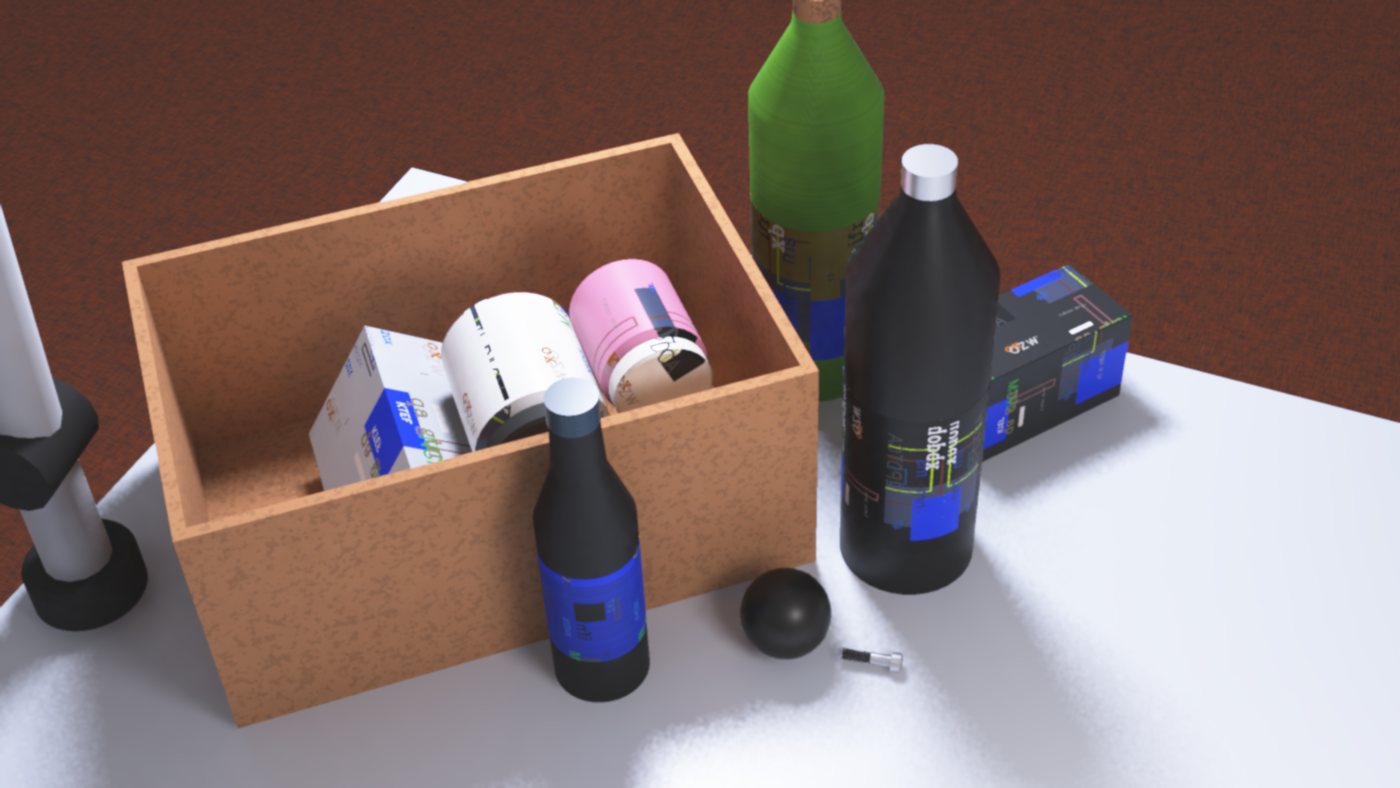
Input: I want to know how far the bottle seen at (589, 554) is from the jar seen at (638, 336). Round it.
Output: About 15 centimetres
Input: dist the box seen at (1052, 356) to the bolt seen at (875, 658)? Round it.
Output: About 25 centimetres
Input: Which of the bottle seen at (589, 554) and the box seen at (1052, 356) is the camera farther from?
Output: The box
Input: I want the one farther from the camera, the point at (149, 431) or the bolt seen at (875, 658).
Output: The point at (149, 431)
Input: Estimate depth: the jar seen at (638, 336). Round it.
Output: About 110 centimetres
